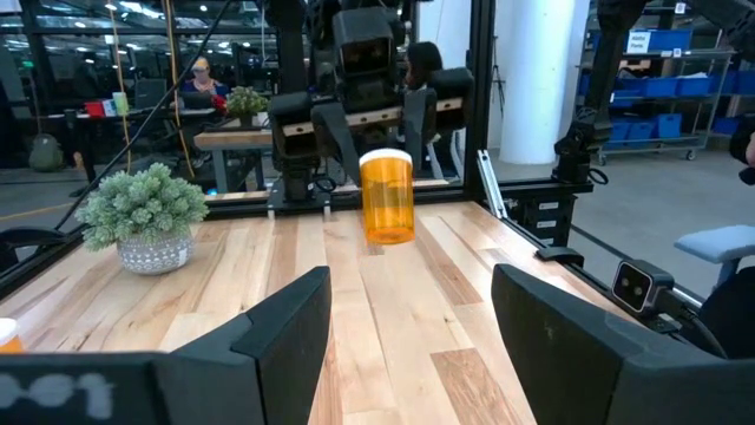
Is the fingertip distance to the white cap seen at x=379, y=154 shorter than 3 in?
No

